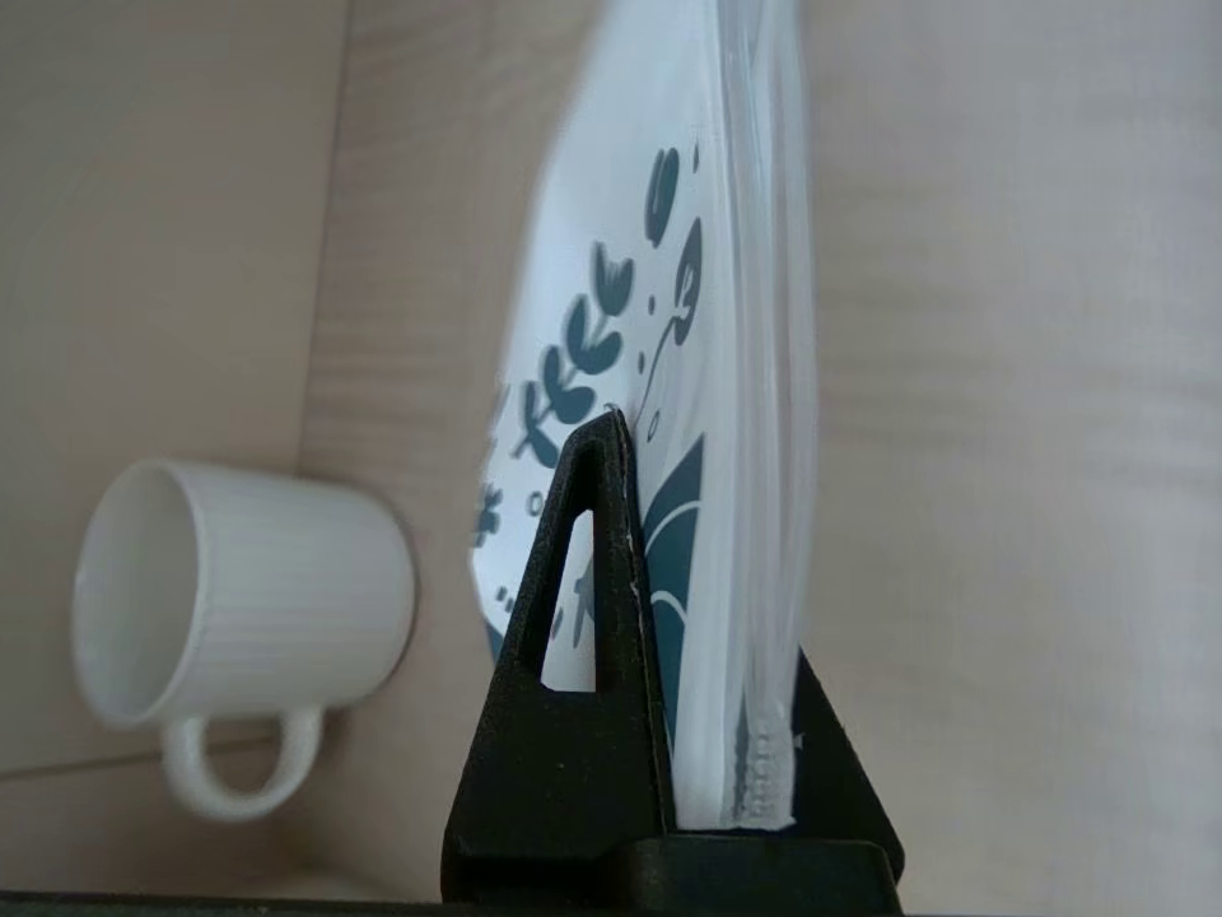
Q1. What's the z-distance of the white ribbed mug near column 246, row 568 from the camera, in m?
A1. 0.275 metres

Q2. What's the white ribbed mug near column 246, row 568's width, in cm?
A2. 11.8 centimetres

